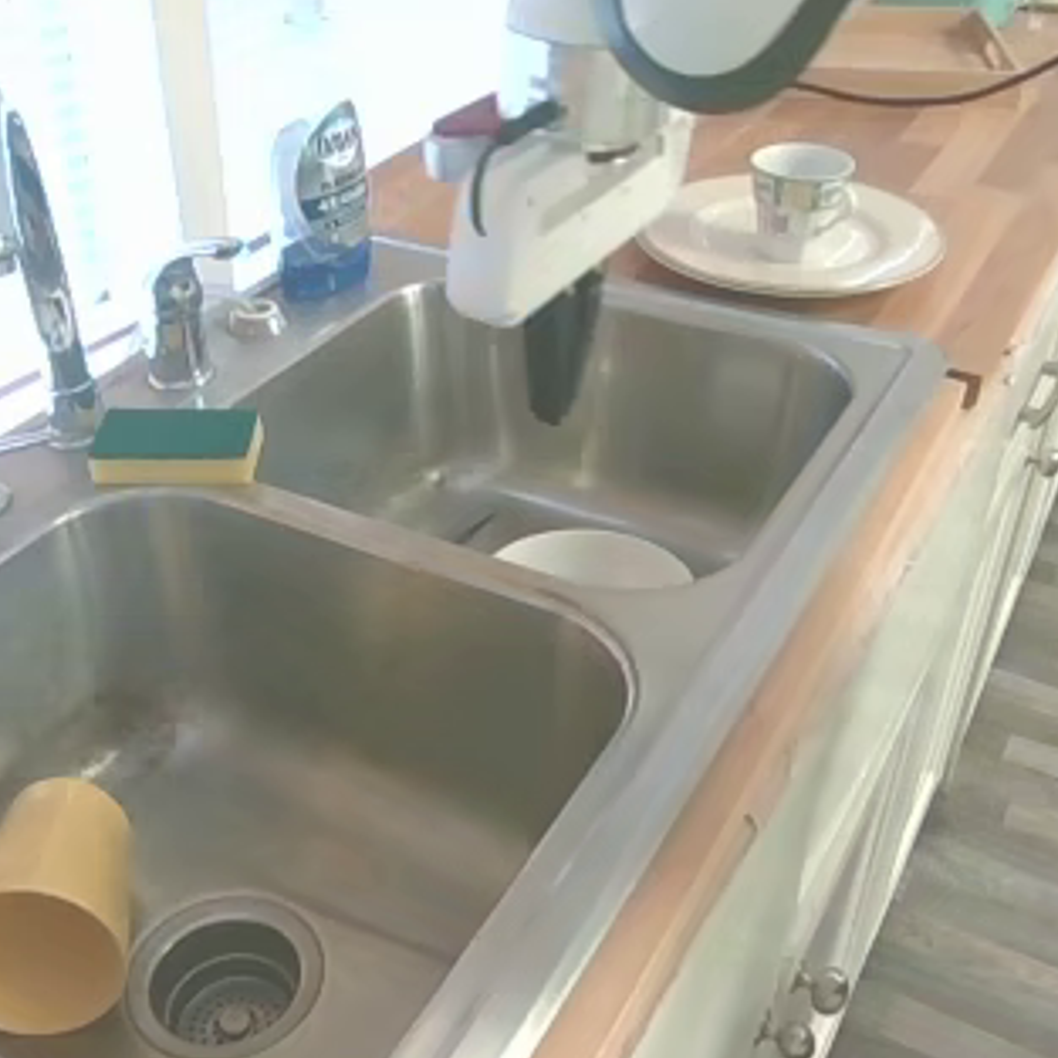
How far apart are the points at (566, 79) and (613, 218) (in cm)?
10.2
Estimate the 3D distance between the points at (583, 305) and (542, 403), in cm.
6.1
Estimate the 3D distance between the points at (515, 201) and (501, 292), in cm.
4.4
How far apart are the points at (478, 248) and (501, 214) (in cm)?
2.1
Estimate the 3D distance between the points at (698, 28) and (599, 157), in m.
0.16
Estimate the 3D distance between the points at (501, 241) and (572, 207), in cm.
6.6
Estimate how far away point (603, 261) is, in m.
0.74
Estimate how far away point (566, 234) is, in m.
0.67
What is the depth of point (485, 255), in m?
0.64
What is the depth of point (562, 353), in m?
0.74
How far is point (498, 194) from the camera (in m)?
0.62
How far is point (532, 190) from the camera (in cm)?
62.8
